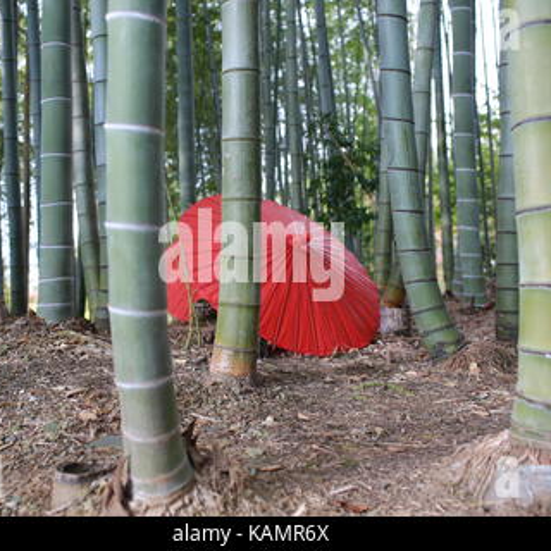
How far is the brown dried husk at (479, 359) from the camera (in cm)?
301.0
